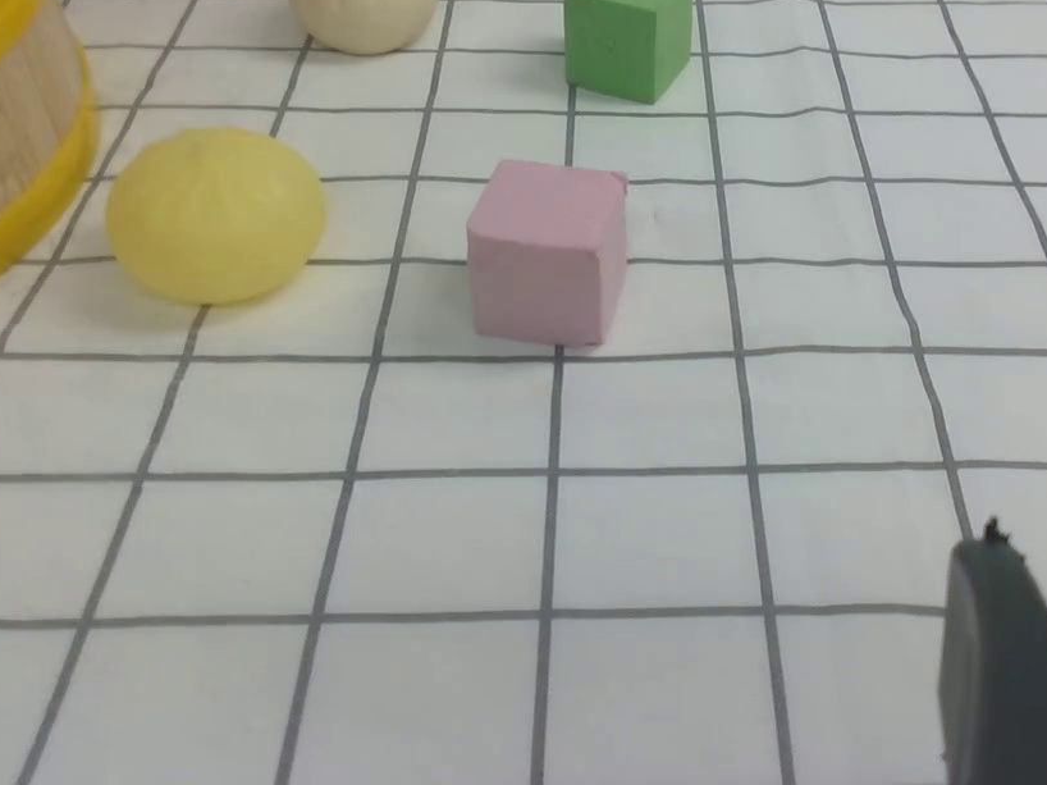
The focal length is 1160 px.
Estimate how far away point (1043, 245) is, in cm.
34.1
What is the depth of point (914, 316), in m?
0.318
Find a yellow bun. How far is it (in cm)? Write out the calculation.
Pixel: (213, 215)
Endpoints: (216, 127), (216, 305)
Size in pixels = 305 - 127 = 178 px
Real size ~ 4.7 cm
Distance from the camera = focal length * real size / size in pixels = 1160 * 4.7 / 178 = 30.6 cm
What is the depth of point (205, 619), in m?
0.245
